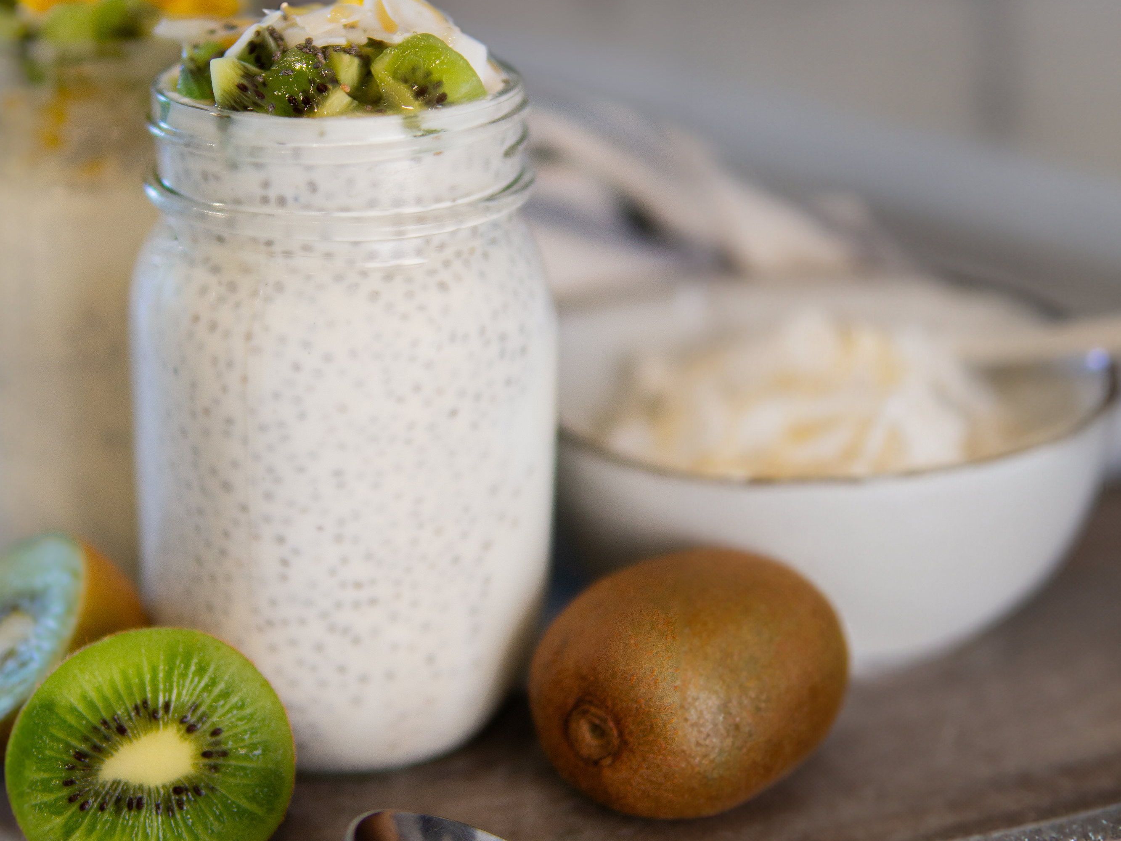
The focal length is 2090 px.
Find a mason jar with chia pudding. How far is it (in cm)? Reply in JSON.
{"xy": [346, 401], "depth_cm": 37.8}
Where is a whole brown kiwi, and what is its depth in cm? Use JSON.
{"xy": [690, 681], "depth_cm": 37.7}
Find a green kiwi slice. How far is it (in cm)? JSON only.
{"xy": [152, 762], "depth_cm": 36.6}
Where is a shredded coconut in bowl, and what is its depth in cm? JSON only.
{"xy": [806, 404], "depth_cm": 44.2}
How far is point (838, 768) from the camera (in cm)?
40.9
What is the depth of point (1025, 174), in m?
0.548
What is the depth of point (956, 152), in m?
0.569
